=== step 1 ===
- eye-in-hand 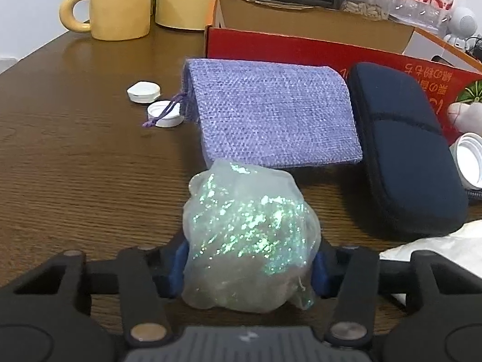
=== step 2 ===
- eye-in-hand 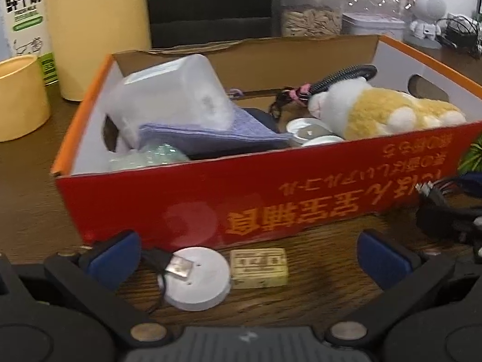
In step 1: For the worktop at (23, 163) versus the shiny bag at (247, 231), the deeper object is the worktop.
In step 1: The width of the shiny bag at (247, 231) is 50 millimetres.
